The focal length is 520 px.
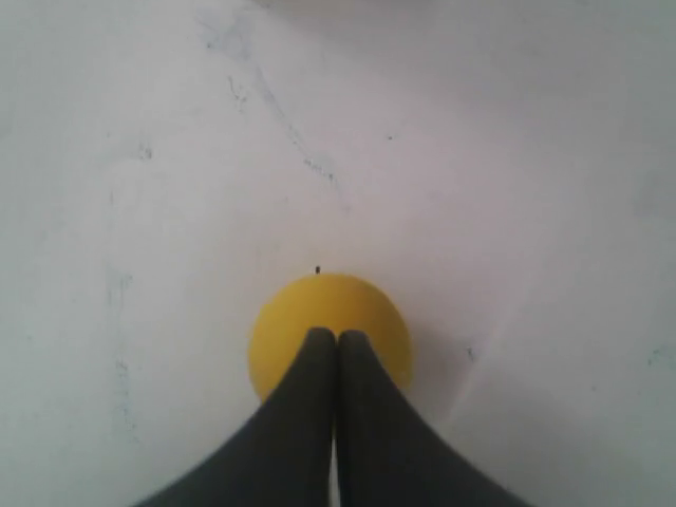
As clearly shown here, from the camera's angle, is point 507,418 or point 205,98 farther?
point 205,98

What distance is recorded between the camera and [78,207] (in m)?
0.237

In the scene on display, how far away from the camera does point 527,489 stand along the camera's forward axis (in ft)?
0.694

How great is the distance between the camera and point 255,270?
0.228 metres

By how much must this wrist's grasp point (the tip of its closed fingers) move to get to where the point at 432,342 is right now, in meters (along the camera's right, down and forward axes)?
(0.041, 0.015, 0.098)

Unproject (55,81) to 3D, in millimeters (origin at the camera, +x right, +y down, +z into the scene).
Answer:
(-129, -69, 242)

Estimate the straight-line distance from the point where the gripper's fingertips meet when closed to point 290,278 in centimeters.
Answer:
10.8

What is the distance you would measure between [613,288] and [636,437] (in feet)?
0.194

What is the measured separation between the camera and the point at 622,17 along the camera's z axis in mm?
218

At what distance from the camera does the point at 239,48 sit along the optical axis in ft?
0.769

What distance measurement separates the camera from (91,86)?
24.0 centimetres

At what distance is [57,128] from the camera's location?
24.1cm

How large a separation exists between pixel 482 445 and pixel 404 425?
155 mm

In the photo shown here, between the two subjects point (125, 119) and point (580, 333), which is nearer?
point (580, 333)

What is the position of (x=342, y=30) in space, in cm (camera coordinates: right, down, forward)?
(0.3, -8.9, 23.0)

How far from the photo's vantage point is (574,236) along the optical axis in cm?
21.5

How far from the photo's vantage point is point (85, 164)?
0.782 ft

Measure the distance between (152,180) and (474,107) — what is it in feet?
0.475

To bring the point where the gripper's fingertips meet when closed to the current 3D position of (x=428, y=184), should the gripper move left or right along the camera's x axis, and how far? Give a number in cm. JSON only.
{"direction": "right", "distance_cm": 4.0}

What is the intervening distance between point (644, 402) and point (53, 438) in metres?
0.250

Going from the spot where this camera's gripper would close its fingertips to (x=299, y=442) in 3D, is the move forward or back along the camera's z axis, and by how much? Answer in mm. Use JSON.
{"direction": "back", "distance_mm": 47}

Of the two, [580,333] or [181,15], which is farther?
[181,15]

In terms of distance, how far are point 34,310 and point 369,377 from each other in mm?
201

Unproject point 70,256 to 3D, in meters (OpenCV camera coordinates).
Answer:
(-0.120, 0.011, 0.236)

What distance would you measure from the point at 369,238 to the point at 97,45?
15.3 cm
